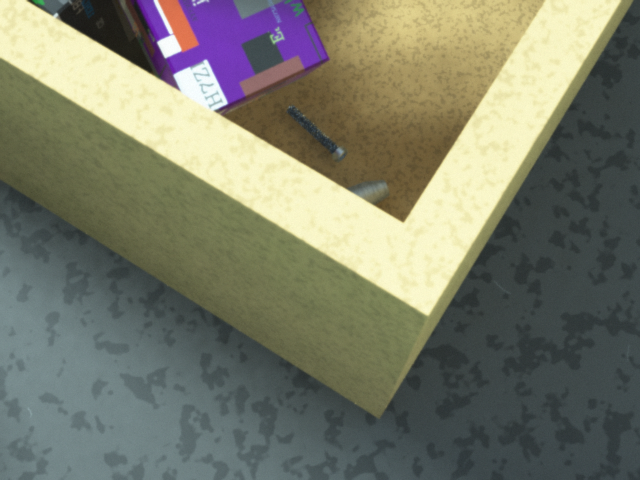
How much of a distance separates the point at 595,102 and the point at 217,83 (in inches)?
6.71

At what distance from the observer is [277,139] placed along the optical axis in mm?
355

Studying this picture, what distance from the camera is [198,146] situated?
0.174 metres

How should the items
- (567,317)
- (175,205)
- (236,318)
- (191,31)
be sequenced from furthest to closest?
(567,317)
(236,318)
(191,31)
(175,205)

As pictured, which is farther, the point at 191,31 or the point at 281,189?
the point at 191,31

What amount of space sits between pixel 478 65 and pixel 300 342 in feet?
0.478

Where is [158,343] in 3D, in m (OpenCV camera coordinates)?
(-0.058, 0.037, 0.336)

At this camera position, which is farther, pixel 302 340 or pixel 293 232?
pixel 302 340

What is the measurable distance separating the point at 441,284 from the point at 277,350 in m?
0.165

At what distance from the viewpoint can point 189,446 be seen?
0.325 metres

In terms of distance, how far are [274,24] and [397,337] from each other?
106 millimetres

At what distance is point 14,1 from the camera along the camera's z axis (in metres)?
0.183

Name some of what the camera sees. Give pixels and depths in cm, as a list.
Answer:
- bolt [318,134]: 35.0 cm

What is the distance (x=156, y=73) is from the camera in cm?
28.2

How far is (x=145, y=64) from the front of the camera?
355 millimetres

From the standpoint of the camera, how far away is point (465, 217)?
0.556 feet

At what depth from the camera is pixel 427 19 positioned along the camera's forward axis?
36.9cm

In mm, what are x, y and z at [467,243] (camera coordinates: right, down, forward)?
(26, 1, 168)
